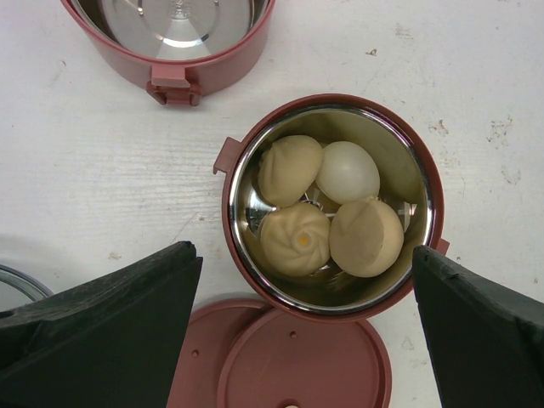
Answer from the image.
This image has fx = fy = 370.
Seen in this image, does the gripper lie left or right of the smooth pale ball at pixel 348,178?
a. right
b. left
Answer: b
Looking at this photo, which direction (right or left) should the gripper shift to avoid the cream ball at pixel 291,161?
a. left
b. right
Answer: b
